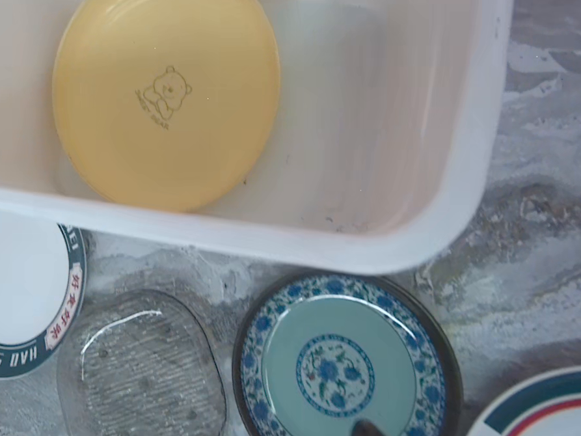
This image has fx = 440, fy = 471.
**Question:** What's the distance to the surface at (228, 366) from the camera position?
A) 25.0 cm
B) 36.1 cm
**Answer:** B)

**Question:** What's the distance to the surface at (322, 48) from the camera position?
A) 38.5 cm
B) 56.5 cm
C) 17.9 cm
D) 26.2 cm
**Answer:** A)

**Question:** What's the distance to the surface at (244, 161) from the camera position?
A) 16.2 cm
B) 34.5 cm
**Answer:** B)

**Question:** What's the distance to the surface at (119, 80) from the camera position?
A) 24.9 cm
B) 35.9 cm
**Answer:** B)

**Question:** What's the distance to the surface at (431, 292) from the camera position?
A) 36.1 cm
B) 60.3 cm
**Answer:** A)

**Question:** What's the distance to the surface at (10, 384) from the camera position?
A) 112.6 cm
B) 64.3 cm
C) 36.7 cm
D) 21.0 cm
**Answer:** C)

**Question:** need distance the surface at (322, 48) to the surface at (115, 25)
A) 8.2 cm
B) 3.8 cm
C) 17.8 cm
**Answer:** C)

